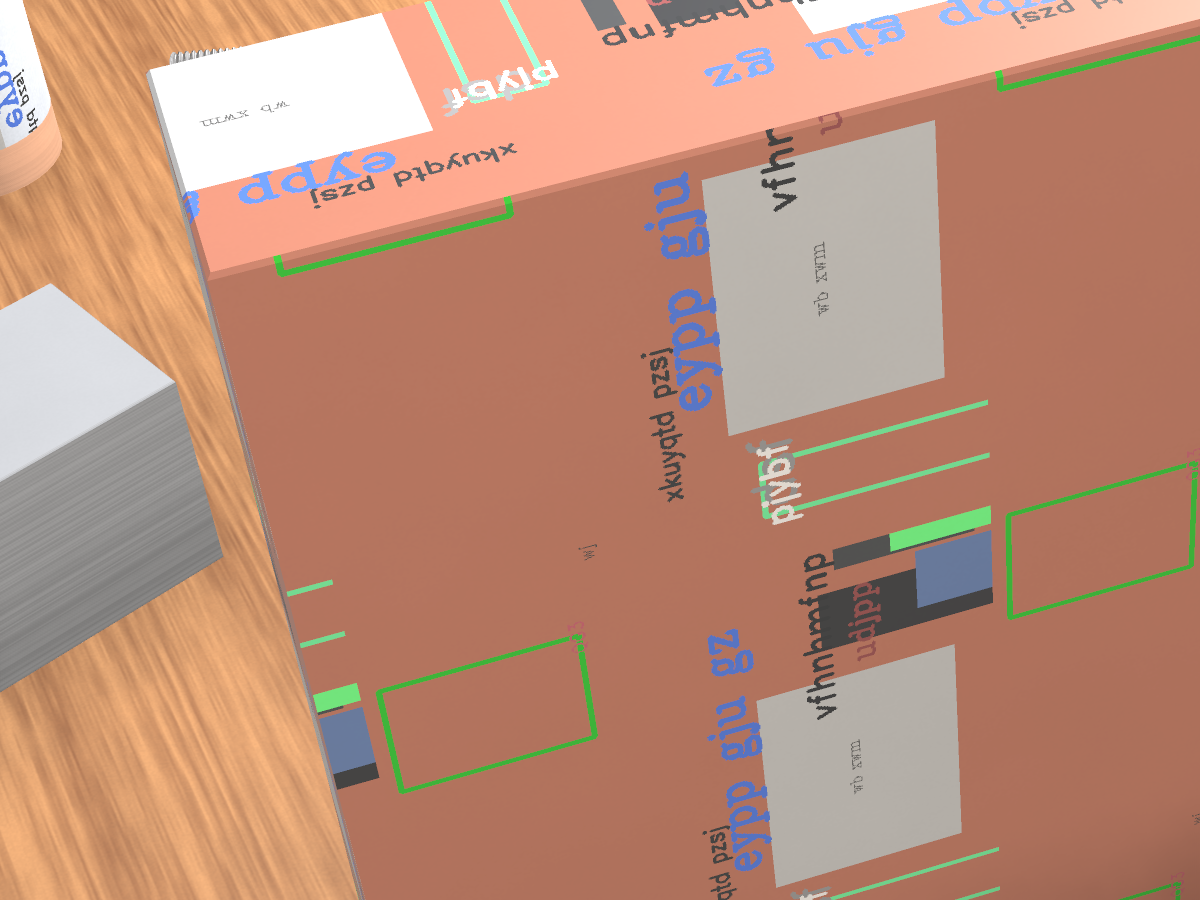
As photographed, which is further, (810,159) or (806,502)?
(806,502)

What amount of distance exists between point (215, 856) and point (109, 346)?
129mm

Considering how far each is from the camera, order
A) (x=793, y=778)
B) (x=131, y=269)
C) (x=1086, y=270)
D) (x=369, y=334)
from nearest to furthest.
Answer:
(x=369, y=334), (x=1086, y=270), (x=793, y=778), (x=131, y=269)

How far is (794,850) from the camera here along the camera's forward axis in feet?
1.696

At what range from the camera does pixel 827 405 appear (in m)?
0.450

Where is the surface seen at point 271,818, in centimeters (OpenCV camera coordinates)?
(-7.3, 8.2, 61.0)

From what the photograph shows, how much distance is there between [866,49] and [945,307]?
0.045 meters

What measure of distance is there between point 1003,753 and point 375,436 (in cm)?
15.4

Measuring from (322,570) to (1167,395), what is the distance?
14.8 centimetres

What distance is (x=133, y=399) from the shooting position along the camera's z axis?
63.7cm

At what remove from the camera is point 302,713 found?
63.3 cm

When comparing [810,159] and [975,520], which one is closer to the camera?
[810,159]

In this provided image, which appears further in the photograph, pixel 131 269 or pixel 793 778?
pixel 131 269

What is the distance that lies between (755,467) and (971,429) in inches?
1.51

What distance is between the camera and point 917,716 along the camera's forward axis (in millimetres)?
503

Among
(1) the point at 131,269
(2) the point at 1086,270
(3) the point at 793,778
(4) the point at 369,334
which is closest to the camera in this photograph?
(4) the point at 369,334

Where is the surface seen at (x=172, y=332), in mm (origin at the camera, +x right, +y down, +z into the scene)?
(-117, -32, 750)

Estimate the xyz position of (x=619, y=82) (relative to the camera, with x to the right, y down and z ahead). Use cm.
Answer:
(0.3, -5.7, 42.8)

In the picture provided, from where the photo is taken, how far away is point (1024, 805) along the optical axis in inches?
20.77

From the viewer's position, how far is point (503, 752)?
0.479 m

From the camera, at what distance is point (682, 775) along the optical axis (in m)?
0.496

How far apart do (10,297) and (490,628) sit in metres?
0.352

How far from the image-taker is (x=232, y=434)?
714 mm
